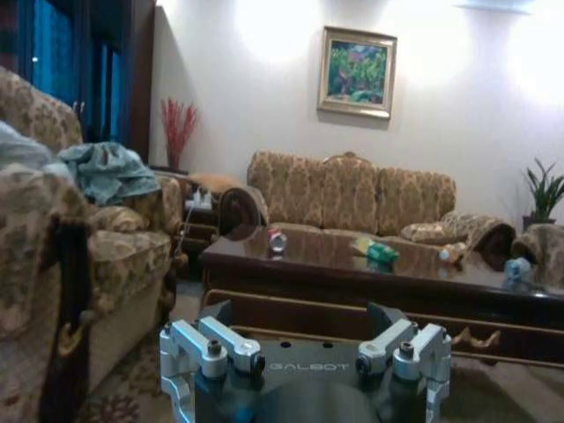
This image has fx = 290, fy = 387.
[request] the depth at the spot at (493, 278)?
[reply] 1.11 m.
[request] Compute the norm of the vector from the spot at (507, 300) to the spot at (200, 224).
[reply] 1.99 m.
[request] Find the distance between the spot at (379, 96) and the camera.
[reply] 3.10 m.
